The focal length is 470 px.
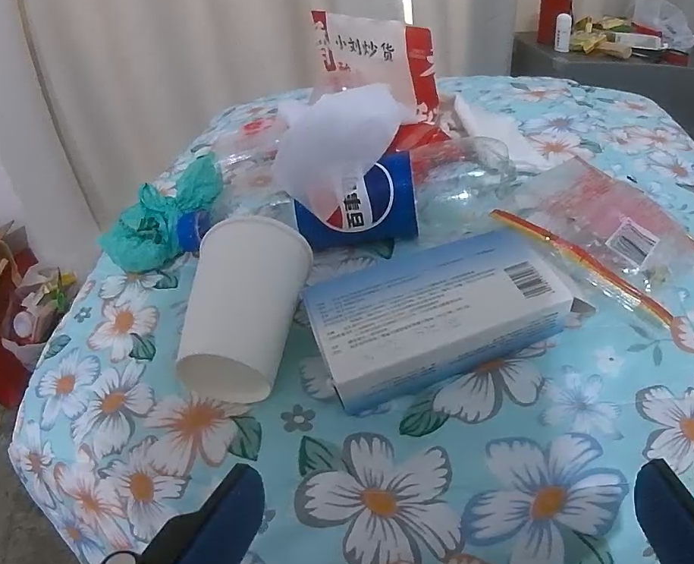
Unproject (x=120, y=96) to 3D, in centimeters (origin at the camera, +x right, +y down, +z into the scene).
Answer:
(-68.2, -54.6, 117.6)

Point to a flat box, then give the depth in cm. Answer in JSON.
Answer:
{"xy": [441, 316], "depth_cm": 22.8}

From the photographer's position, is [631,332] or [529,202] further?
[529,202]

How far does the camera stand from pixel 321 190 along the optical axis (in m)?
0.299

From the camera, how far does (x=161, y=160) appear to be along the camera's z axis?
52.00 inches

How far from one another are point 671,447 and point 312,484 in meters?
0.176

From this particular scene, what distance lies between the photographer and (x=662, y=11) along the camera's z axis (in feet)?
3.277

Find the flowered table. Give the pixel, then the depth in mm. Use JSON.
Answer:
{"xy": [525, 487], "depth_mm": 178}

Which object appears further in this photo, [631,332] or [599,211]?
[599,211]

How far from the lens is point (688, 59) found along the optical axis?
95.1 centimetres

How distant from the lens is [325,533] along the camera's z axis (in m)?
0.183

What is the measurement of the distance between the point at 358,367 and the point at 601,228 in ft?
0.562

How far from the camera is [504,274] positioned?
24.2 cm

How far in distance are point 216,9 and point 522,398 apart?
1238mm

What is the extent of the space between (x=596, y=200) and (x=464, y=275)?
0.395 ft

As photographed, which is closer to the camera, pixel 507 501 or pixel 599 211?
pixel 507 501

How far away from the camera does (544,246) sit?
254 mm

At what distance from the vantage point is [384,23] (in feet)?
1.234

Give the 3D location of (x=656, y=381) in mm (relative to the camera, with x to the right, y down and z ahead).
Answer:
(165, 51, 207)

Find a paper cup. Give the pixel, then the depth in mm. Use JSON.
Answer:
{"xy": [244, 311], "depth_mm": 235}
